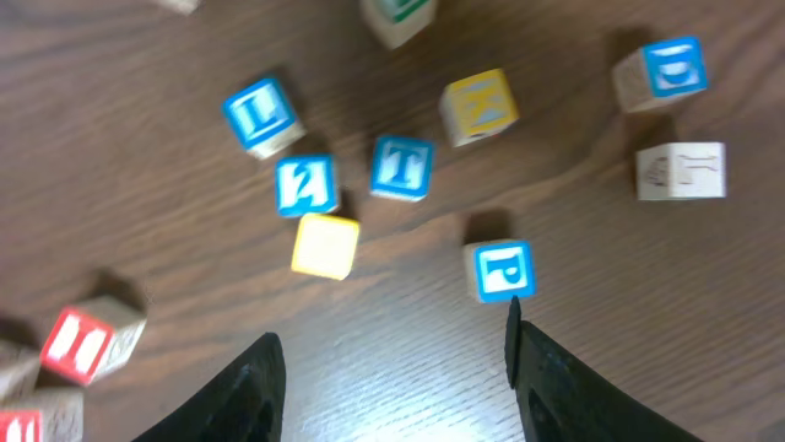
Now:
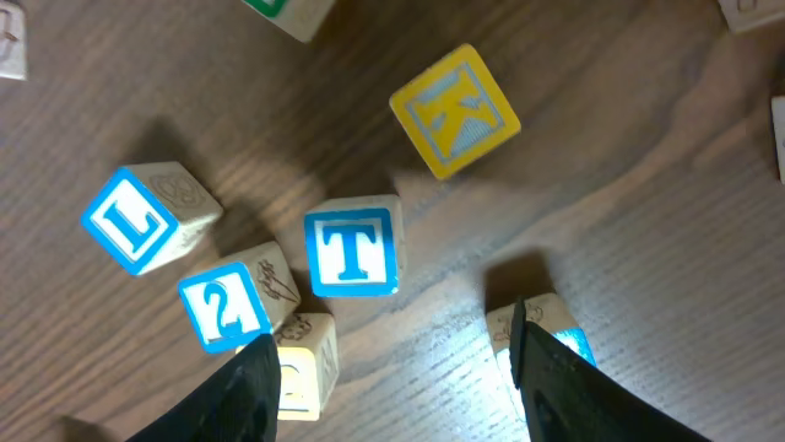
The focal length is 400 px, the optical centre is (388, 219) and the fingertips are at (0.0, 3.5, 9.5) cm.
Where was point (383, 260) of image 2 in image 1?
[421, 175]
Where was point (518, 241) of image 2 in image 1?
[493, 200]
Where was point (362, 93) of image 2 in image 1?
[419, 88]
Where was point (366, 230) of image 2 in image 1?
[415, 154]
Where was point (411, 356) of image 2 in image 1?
[406, 267]
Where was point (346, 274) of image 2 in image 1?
[395, 179]
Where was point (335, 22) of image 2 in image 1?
[415, 43]
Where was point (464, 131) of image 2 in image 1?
[486, 113]
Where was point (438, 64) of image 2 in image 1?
[481, 73]
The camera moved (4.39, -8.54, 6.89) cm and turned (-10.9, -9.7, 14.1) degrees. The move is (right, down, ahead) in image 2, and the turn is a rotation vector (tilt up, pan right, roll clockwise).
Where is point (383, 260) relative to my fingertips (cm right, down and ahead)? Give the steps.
Match in image 1: (421, 175)
Lens distortion: small
Without the rotation = (421, 175) rotated by (10.9, 9.7, -14.1) degrees = (471, 78)
Parallax in y = 78 - 260 = -182 px
Pixels from centre = 78 - 219 = -141 px
Depth = (focal length · move down - pixels from centre · move ahead) / parallax = (400 · (-8.54) - (-141) · 6.89) / (-182) = (-3416 - (-971.49)) / (-182) = -2444.51 / (-182) = 13.4 cm
Right of the camera = (x - centre x) · depth / focal length = (383 - 388) · 13.4 / 400 = -0.2 cm
Down from the camera = (y - centre y) · depth / focal length = (260 - 219) · 13.4 / 400 = 1.4 cm
Offset = (right, down, depth) - fingertips = (-0.2, 1.4, 13.4) - (0.0, 3.5, 9.5) = (-0.2, -2.1, 3.9) cm
Between the fingers? no
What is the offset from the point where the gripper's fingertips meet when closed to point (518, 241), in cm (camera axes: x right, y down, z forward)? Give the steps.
Match in image 1: (493, 200)
Lens distortion: small
Without the rotation = (493, 200) rotated by (10.9, 9.7, -14.1) degrees = (556, 82)
Parallax in y = 82 - 241 = -159 px
Pixels from centre = 82 - 219 = -137 px
Depth = (focal length · move down - pixels from centre · move ahead) / parallax = (400 · (-8.54) - (-137) · 6.89) / (-159) = (-3416 - (-943.93)) / (-159) = -2472.07 / (-159) = 15.5 cm
Right of the camera = (x - centre x) · depth / focal length = (518 - 388) · 15.5 / 400 = 5.0 cm
Down from the camera = (y - centre y) · depth / focal length = (241 - 219) · 15.5 / 400 = 0.9 cm
Offset = (right, down, depth) - fingertips = (5.0, 0.9, 15.5) - (0.0, 3.5, 9.5) = (5.0, -2.6, 6.0) cm
Between the fingers? no
